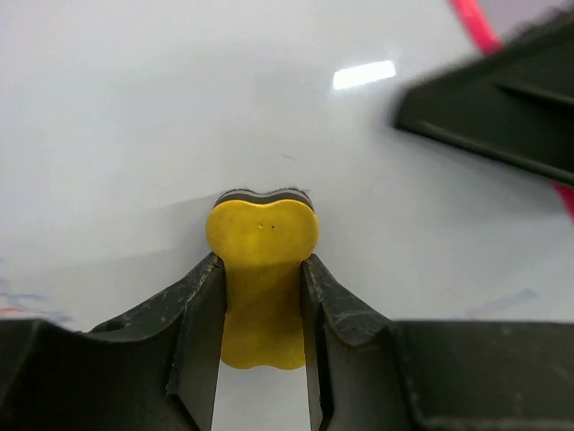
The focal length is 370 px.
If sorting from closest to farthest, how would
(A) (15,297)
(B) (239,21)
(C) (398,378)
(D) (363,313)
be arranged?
1. (C) (398,378)
2. (D) (363,313)
3. (B) (239,21)
4. (A) (15,297)

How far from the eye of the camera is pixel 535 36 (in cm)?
11.7

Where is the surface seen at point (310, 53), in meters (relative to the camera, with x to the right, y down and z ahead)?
(0.008, -0.057, 0.128)

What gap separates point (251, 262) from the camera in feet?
0.43

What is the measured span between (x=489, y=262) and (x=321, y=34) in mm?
109

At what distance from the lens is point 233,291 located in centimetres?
13.4

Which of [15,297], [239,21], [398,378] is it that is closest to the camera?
[398,378]

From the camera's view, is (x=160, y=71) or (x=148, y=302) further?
(x=160, y=71)

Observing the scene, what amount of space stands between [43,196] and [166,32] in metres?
0.08

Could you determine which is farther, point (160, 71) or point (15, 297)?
point (15, 297)

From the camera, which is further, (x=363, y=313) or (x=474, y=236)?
(x=474, y=236)

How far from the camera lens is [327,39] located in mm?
127

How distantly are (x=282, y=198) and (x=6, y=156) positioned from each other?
11.3 cm

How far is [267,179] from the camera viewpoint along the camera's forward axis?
0.14 metres

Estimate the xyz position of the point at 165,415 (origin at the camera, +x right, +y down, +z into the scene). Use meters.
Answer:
(-0.024, 0.039, 0.069)

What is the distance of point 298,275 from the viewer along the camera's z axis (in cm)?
13.3

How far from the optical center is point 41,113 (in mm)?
136

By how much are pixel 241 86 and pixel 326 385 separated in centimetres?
10.2

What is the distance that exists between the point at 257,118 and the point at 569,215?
12.7 centimetres

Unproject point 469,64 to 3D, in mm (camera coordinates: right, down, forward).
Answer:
(60, -49, 120)

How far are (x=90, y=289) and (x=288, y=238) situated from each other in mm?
97

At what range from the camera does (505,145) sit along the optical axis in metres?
0.12

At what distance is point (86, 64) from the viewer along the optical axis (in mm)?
129
